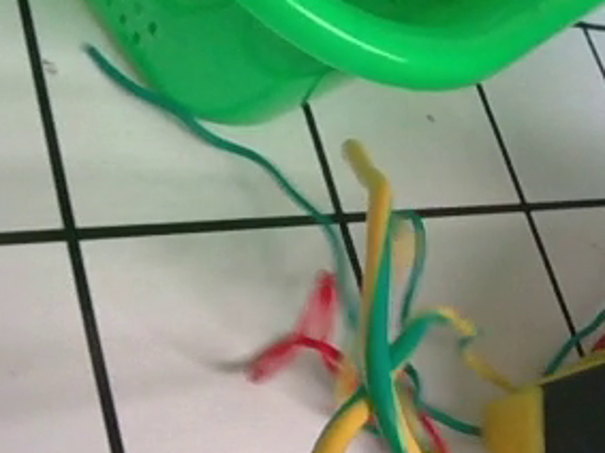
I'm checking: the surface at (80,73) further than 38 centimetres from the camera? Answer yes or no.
no
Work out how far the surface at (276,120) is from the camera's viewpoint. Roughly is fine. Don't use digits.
thirty centimetres
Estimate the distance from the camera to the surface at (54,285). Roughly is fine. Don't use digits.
twenty-three centimetres
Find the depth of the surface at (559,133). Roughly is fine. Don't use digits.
thirty-nine centimetres
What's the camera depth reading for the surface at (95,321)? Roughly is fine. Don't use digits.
twenty-three centimetres
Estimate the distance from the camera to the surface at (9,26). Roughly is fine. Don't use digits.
twenty-six centimetres
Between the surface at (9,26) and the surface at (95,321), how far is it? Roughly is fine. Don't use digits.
ten centimetres
